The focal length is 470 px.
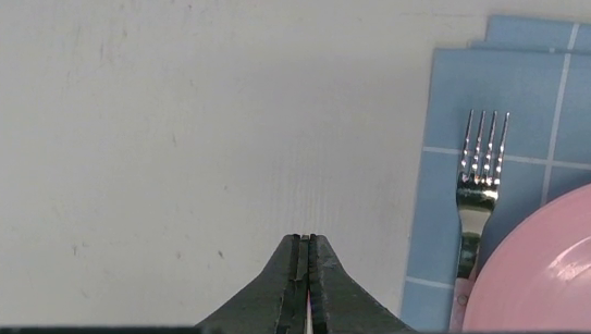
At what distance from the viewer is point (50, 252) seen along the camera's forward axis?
1.296 feet

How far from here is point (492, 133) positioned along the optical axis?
0.27 metres

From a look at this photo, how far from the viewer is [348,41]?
31.1 cm

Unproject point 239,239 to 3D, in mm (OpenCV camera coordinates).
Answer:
(-39, 52, 335)

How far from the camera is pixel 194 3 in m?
0.35

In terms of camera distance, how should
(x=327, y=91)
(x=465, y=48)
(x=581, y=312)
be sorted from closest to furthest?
1. (x=581, y=312)
2. (x=465, y=48)
3. (x=327, y=91)

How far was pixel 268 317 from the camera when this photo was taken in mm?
81

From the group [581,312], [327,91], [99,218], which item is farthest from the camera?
[99,218]

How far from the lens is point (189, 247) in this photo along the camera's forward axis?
1.146 ft

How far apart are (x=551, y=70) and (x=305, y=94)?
15.0cm

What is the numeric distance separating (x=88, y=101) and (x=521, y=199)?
1.069 ft

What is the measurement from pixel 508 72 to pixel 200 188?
219 mm

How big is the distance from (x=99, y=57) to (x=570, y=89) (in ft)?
1.10

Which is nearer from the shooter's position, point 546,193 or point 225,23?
point 546,193

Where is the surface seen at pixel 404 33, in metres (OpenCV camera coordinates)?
(0.069, -0.084, 0.298)

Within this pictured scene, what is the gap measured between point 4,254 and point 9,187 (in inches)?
2.27

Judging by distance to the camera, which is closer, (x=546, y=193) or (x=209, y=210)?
(x=546, y=193)

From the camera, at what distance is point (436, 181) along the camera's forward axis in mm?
287

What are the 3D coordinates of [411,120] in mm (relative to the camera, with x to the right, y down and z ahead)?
(73, -29, 295)

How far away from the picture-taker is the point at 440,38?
0.29 meters

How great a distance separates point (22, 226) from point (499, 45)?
395 millimetres

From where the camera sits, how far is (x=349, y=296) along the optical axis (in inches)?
3.63

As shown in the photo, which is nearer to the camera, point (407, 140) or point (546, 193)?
point (546, 193)
